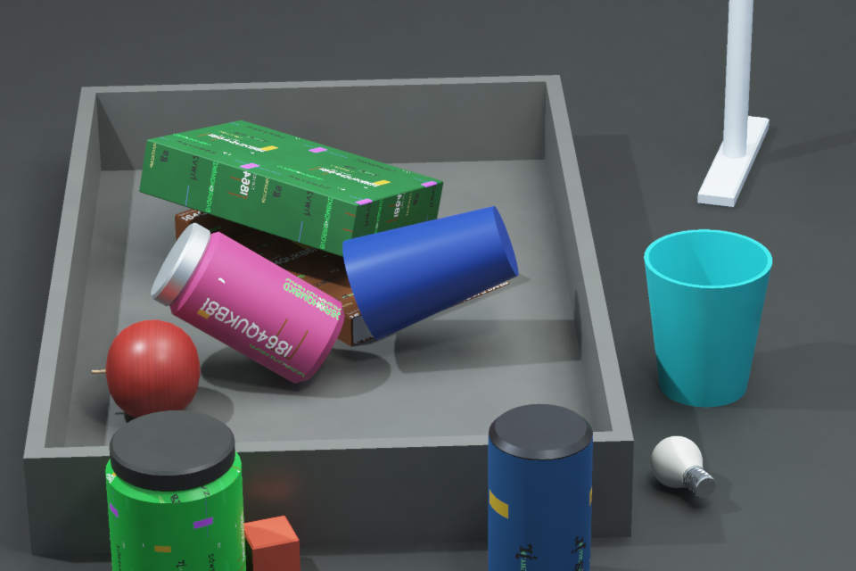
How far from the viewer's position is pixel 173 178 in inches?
88.37

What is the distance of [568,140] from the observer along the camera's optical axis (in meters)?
2.34

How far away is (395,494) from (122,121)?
2.046ft

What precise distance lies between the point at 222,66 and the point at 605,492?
33.66 inches

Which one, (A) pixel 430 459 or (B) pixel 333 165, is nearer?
(A) pixel 430 459

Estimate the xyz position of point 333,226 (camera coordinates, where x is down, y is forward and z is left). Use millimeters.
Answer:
(-44, 2183, 70)

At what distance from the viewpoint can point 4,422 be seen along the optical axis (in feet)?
6.89

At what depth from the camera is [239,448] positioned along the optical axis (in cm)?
191.8

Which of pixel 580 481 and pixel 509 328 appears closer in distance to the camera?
pixel 580 481

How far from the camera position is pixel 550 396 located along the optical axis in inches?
83.40

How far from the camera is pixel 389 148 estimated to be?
246.4 cm

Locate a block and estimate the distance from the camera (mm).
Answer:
[271,545], 1895 mm

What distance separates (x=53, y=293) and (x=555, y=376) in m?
0.37

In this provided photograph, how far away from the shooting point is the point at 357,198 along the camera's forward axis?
218.8cm

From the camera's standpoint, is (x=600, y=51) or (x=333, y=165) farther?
(x=600, y=51)

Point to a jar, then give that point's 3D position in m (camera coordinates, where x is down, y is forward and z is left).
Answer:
[175, 495], at (0.131, 1.819, 0.157)

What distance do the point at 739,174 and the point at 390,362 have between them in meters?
0.41

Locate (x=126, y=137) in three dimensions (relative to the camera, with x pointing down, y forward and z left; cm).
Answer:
(-12.4, 244.9, 25.3)

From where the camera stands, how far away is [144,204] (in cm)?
240.4
